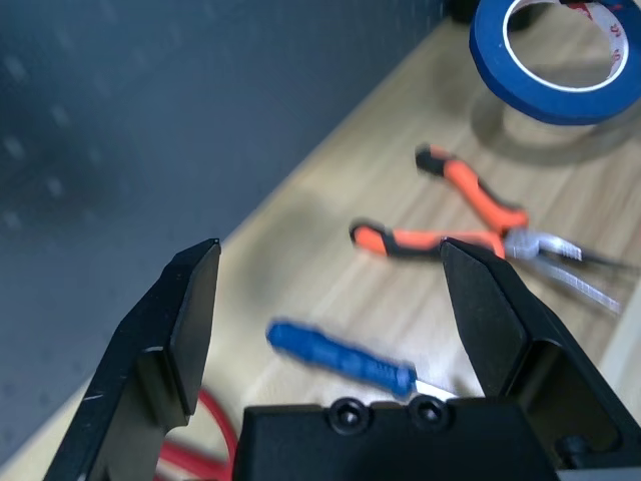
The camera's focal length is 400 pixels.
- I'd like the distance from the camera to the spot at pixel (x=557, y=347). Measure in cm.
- It's about 8 centimetres away.
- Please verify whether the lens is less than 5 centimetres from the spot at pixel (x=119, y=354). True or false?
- False
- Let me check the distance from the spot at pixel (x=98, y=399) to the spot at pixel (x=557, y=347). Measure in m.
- Close to 0.09 metres.
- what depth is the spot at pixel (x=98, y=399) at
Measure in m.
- It's roughly 0.07 metres from the lens.
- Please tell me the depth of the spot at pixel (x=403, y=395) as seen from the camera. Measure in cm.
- Roughly 20 centimetres from the viewpoint.
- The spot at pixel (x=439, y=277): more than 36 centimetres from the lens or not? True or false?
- False
